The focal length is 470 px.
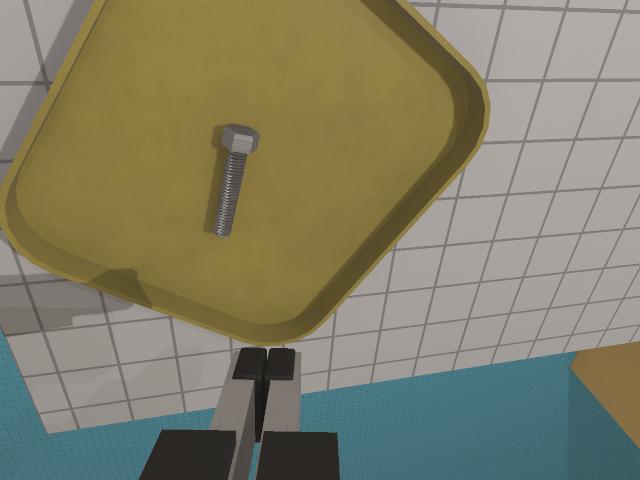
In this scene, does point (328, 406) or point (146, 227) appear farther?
point (328, 406)

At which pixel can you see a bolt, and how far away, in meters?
[233,171], 0.237 meters

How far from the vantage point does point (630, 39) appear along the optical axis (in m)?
0.264

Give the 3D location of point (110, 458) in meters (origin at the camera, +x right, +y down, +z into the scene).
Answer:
(-0.641, 0.668, 1.442)

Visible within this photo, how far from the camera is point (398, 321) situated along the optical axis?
34.9 cm

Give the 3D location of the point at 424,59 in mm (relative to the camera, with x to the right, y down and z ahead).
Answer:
(53, -92, 240)

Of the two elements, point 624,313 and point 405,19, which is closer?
point 405,19

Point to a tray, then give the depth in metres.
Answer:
(308, 184), 0.264 metres

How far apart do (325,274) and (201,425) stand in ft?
4.362

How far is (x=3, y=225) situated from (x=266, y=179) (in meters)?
0.126

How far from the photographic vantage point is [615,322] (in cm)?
41.6

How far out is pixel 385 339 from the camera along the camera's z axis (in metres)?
0.357

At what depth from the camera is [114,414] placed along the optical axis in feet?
1.094

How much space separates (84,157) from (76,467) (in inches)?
60.53

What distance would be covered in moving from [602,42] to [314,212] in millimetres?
186

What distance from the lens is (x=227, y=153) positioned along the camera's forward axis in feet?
0.798

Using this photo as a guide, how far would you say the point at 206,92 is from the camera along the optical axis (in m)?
0.224

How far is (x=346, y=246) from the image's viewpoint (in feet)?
0.967
